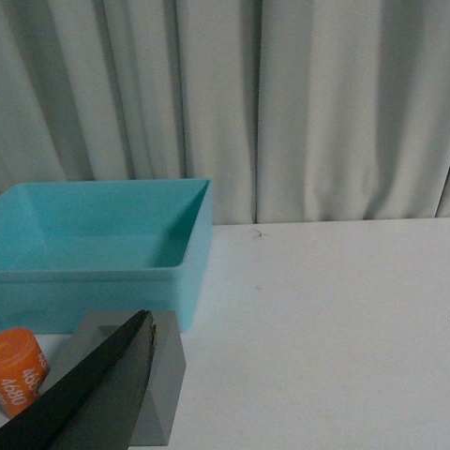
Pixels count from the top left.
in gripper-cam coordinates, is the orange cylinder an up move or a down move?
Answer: down
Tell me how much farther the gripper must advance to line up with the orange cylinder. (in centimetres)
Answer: 14.3
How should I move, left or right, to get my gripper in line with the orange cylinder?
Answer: left
